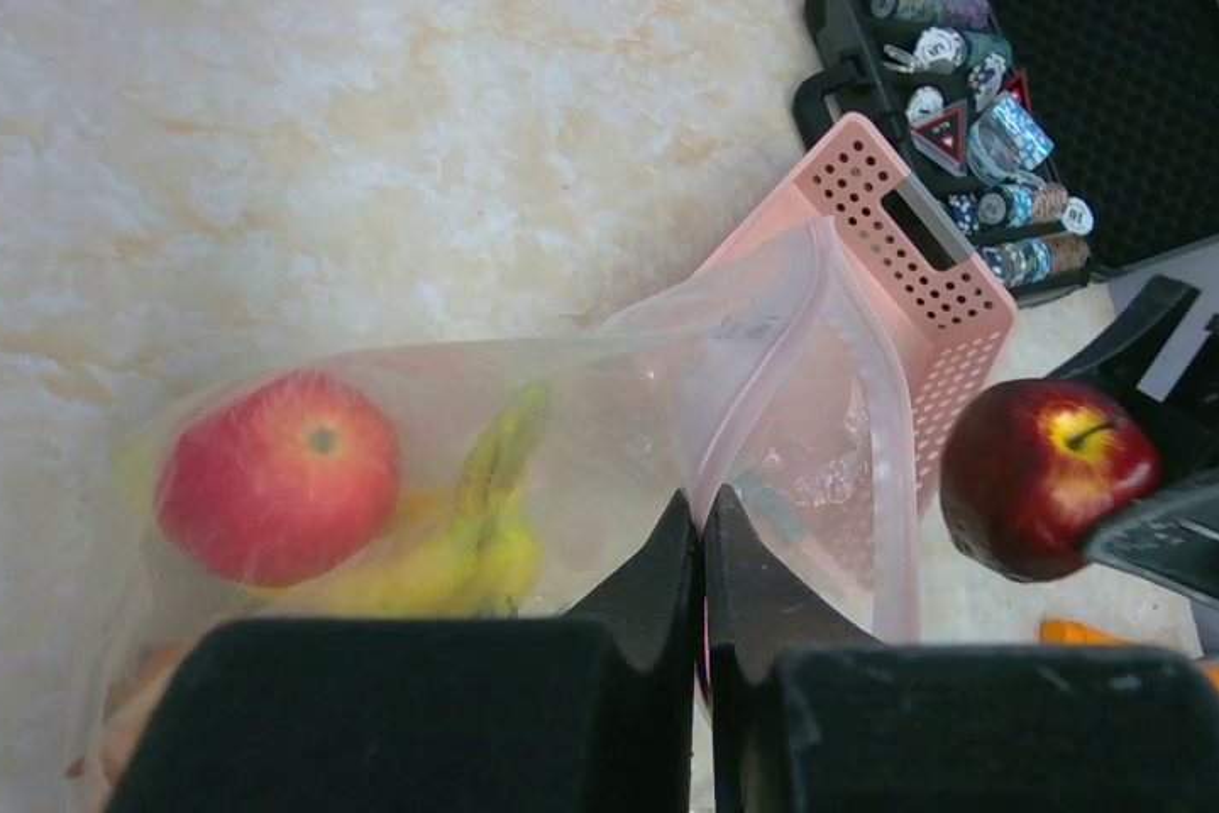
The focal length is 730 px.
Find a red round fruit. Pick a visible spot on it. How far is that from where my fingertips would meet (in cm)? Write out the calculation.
Where the fingertips would meet: at (706, 502), depth ≈ 14.9 cm
Red round fruit: at (1050, 458), depth ≈ 24.8 cm
Ahead = object depth - fingertip depth = 24.8 - 14.9 = 9.9 cm
Right of the fingertips ≈ 11.7 cm
Down from the fingertips ≈ -0.2 cm
Straight-line distance = √(ahead² + right² + down²) = √(9.9² + 11.7² + (-0.2)²) = 15.3 cm
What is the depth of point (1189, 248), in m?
0.695
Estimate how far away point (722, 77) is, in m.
0.590
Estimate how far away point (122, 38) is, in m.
0.371
